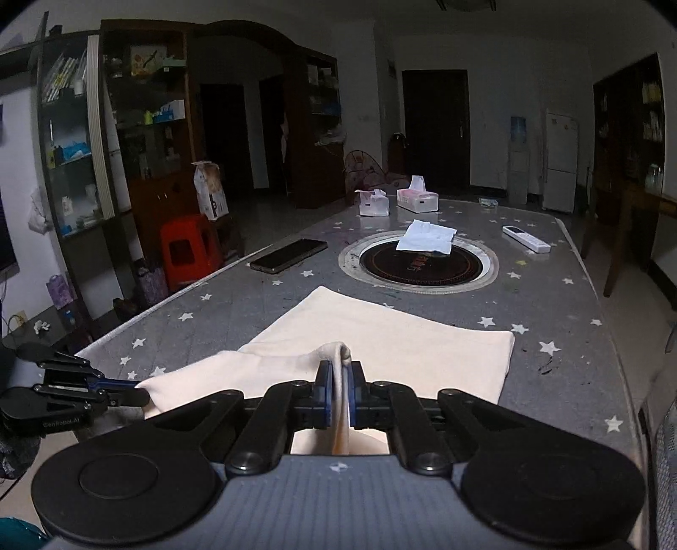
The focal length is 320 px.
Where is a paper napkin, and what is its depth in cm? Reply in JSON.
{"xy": [427, 237], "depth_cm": 69.1}
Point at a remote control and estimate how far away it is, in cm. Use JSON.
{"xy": [526, 239], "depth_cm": 63.4}
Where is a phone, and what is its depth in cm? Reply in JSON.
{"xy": [289, 255], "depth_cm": 62.9}
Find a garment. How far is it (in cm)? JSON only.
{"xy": [423, 326], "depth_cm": 38.1}
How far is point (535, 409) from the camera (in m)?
0.25
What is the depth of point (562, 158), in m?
3.23
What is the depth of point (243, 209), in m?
4.30
